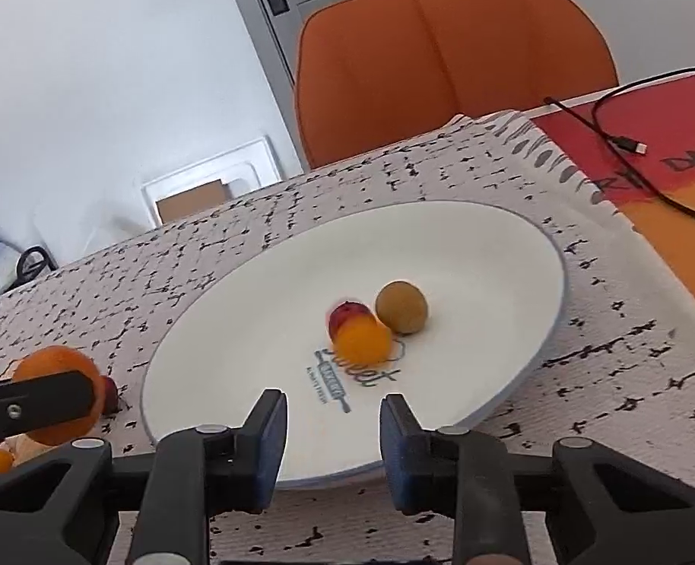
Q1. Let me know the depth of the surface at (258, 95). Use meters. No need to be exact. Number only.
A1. 1.69

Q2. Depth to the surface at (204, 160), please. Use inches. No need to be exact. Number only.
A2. 70

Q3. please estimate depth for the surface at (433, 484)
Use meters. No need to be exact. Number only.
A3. 0.09

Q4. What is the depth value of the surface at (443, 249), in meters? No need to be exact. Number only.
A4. 0.31

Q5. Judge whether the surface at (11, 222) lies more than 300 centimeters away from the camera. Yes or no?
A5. No

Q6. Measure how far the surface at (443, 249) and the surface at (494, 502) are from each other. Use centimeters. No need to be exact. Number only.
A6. 24

